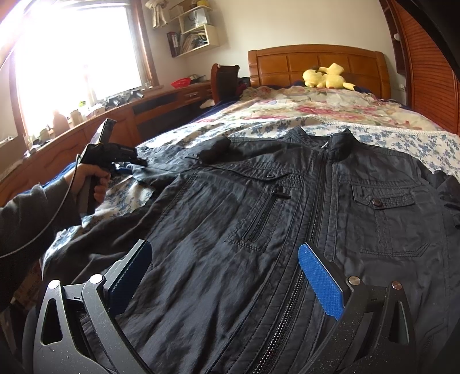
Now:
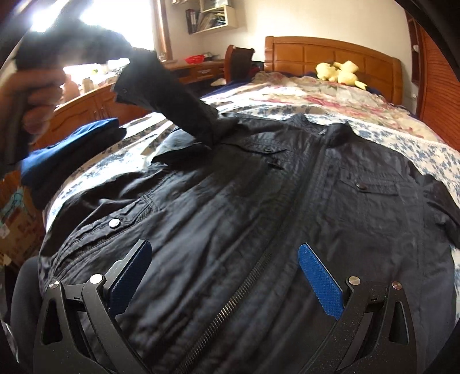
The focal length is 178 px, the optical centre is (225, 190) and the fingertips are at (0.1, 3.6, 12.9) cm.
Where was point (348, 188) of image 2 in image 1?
[364, 208]
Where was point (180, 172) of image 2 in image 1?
[172, 213]
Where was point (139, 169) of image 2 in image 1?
[130, 211]
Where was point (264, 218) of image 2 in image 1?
[277, 267]
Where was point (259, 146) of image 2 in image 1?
[258, 171]
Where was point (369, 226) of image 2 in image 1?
[392, 251]
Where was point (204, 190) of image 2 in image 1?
[203, 237]
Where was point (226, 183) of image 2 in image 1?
[227, 225]
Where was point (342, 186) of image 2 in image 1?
[357, 207]
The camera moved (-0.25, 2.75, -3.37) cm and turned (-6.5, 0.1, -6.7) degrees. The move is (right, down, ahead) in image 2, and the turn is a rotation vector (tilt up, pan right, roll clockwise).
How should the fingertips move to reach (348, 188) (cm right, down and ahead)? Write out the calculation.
In image 1: (364, 208)
Lens distortion: too large to triangulate
Depth by eye ≈ 21.6 cm
Right of the camera ≈ 18.3 cm
Down from the camera ≈ -0.4 cm
From the fingertips = (right, down, depth) - fingertips = (18.3, -0.4, 21.6) - (0.1, 3.6, 12.9) = (18.2, -4.0, 8.7) cm
Between the fingers? no
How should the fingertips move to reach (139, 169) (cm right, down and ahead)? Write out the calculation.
In image 1: (130, 211)
Lens distortion: too large to triangulate
Depth by eye ≈ 31.4 cm
Right of the camera ≈ -16.6 cm
Down from the camera ≈ -4.2 cm
From the fingertips = (right, down, depth) - fingertips = (-16.6, -4.2, 31.4) - (0.1, 3.6, 12.9) = (-16.7, -7.8, 18.5) cm
Between the fingers? no
